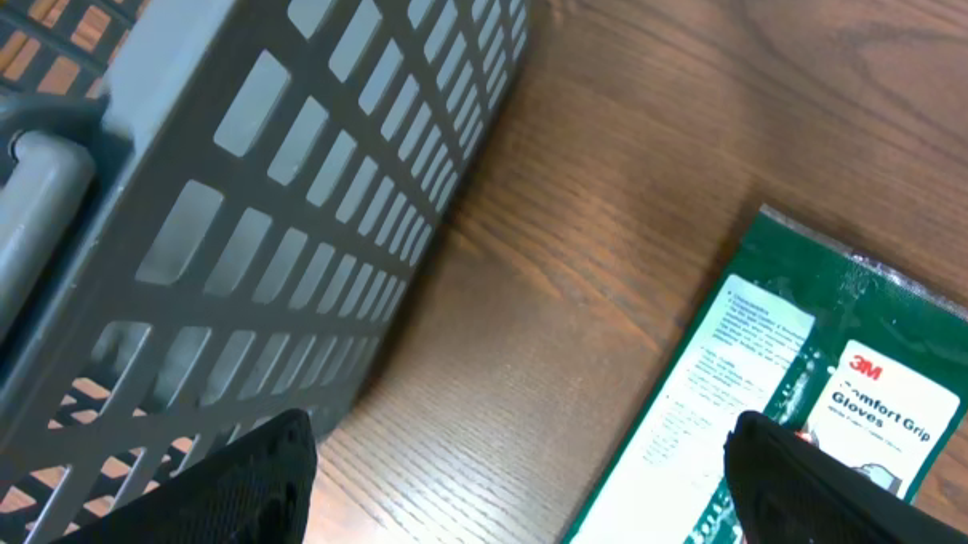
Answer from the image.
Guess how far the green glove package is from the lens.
Its depth is about 280 mm.

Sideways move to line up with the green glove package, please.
167 mm to the right, approximately.

